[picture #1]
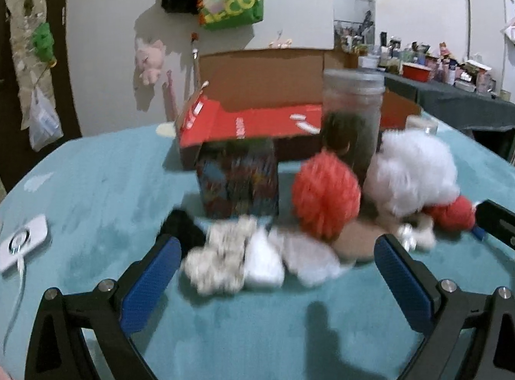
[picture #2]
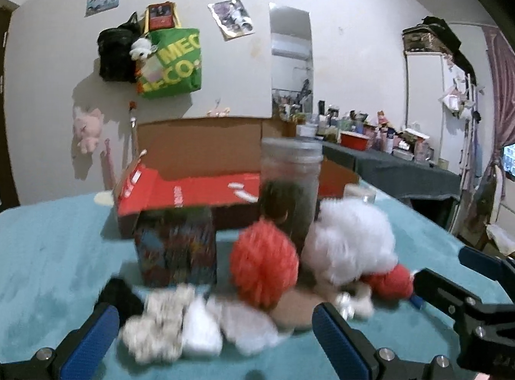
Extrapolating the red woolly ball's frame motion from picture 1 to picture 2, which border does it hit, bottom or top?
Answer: bottom
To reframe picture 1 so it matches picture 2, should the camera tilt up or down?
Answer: up
